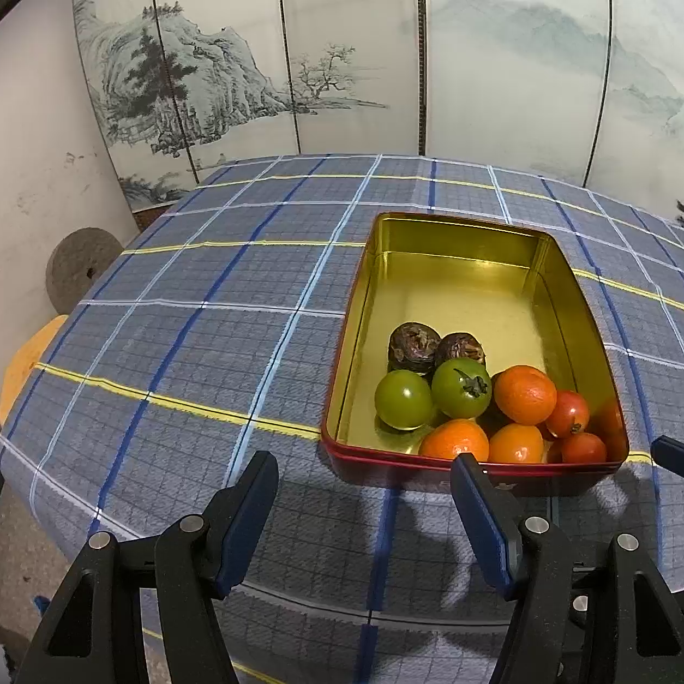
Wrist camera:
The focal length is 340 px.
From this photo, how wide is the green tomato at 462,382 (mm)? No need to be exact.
35
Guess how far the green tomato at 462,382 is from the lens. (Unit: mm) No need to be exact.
176
